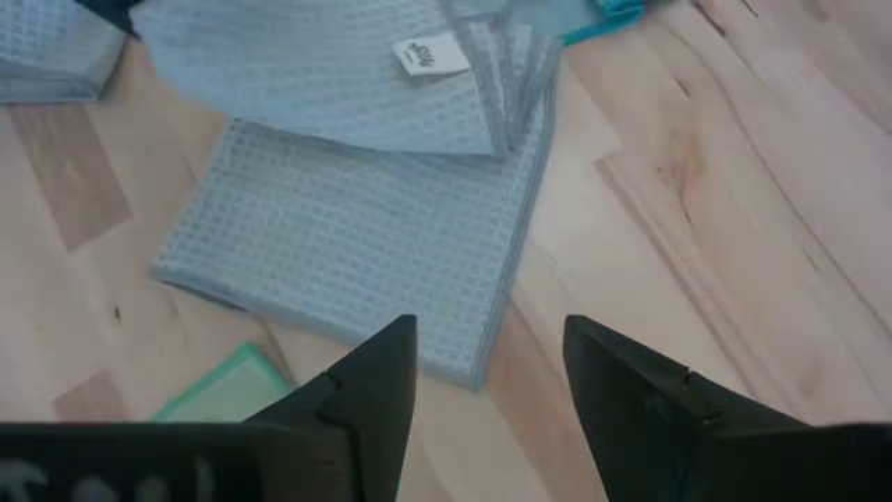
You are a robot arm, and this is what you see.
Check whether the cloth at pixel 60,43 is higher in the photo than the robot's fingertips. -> yes
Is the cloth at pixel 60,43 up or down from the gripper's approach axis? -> up
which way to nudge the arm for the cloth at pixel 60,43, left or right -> left
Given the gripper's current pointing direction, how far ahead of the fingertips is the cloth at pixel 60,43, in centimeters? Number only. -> 20.9
